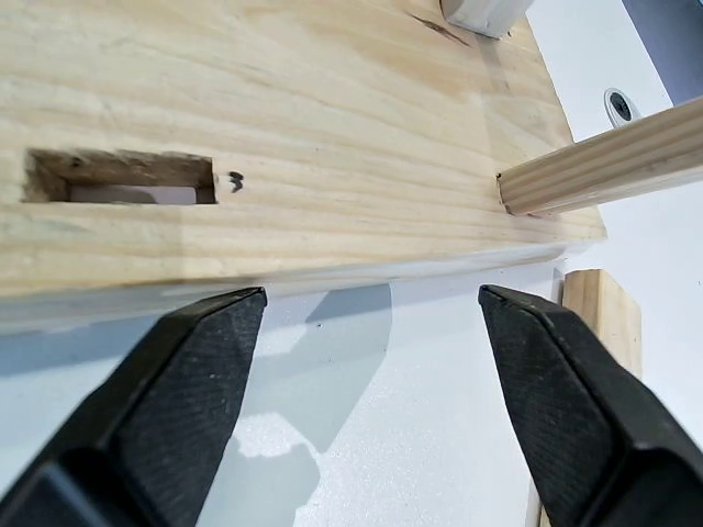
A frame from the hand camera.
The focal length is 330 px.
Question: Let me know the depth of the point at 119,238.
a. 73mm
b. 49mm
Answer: a.

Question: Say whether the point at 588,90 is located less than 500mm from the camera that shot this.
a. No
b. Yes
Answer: b.

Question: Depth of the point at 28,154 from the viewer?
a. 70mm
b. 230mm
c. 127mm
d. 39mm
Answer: a.

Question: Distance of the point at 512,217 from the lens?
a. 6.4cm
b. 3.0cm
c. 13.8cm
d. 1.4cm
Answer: c.

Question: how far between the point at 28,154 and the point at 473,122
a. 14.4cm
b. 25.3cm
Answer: a.

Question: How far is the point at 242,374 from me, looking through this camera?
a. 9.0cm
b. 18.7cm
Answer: a.

